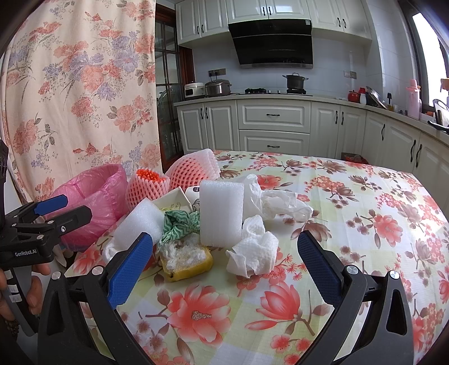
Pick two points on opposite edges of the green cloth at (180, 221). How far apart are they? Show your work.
Real span ≈ 3.9 cm
Opposite edges: (180, 210), (180, 239)
Apparent span = 239 - 210 = 29 px
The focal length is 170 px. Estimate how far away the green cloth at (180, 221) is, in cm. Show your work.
Depth = focal length * real span / apparent span = 170 * 3.9 / 29 = 22.9 cm
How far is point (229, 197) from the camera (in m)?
0.198
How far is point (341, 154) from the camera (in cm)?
139.3
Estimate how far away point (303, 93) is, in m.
1.475
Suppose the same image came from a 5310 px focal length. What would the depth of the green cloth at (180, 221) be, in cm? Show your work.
Depth = focal length * real span / apparent span = 5310 * 3.9 / 29 = 714.1 cm
